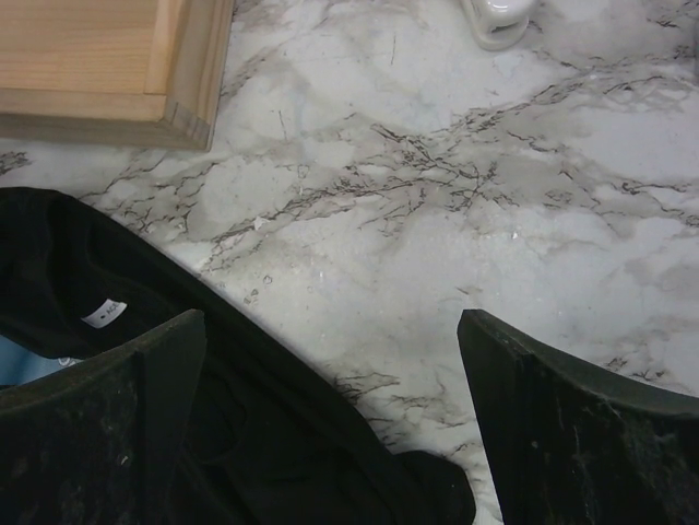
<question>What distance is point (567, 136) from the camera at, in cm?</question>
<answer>24 cm</answer>
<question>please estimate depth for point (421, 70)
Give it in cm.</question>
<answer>26 cm</answer>
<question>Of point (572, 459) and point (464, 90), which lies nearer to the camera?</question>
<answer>point (572, 459)</answer>
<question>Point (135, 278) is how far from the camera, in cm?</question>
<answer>28 cm</answer>
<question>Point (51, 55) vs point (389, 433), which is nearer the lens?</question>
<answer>point (389, 433)</answer>
